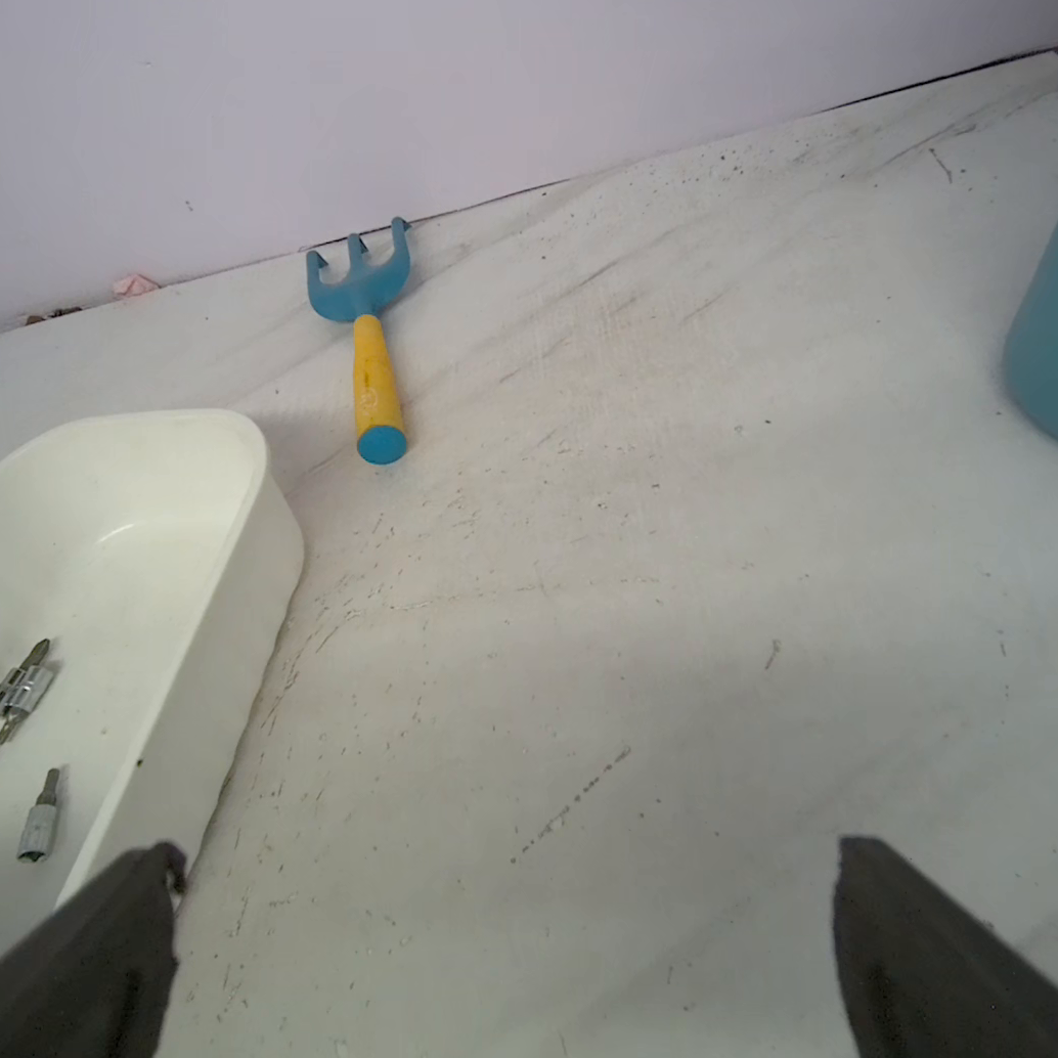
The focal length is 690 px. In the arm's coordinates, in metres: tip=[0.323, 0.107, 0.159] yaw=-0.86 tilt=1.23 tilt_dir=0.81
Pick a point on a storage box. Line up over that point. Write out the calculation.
Storage box: pixel (256, 524)
Where the gripper would land: (628, 1038)
Error right in the picture: about -0.121 m
Error up in the picture: about 0.150 m
Picture right, in the arm's axes = (cos(yaw), sin(yaw)) = (cos(-0.86), sin(-0.86)) = (0.652, -0.758)
Picture up, in the arm's axes = (-sin(yaw), cos(yaw)) = (0.758, 0.652)
Move = error right * picture right + error up * picture up = -0.121 * (0.652, -0.758) + 0.150 * (0.758, 0.652) = (0.035, 0.190) m
New position = tip + move = (0.323, 0.107) + (0.035, 0.190) = (0.358, 0.297) m
Length of the move = sqrt(0.035^2 + 0.190^2) = 0.193 m
Lined up before the move (within 0.02 m)? 0.193 >= 0.02, so no
